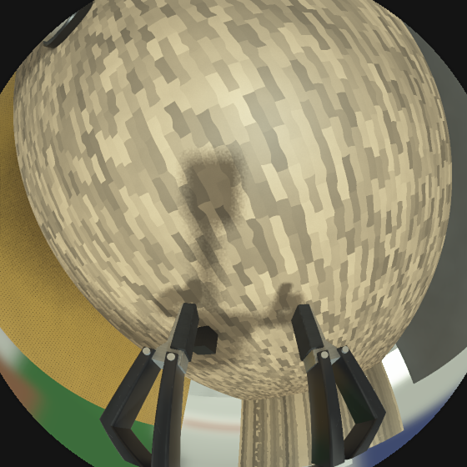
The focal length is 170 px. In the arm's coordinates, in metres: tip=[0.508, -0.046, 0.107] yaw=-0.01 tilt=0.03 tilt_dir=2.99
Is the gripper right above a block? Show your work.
Block: at (205, 341)
Where the gripper would land: (246, 280)
Error right in the image ~ -0.041 m
Error up in the image ~ -0.079 m
Image right, in the arm's axes = (cos(yaw), sin(yaw)) = (cos(-0.01), sin(-0.01)) = (1.000, -0.010)
Image up, in the arm's axes = (-sin(yaw), cos(yaw)) = (0.010, 1.000)
Move = error right * image right + error up * image up = -0.041 * (1.000, -0.010) + (-0.079) * (0.010, 1.000) = (-0.042, -0.079) m
Goal = tip + move = (0.508, -0.046) + (-0.042, -0.079) = (0.466, -0.125) m
Length of the move = sqrt((-0.042)**2 + (-0.079)**2) = 0.089 m
Lined up (within 0.02 m)? 0.089 >= 0.02, so no
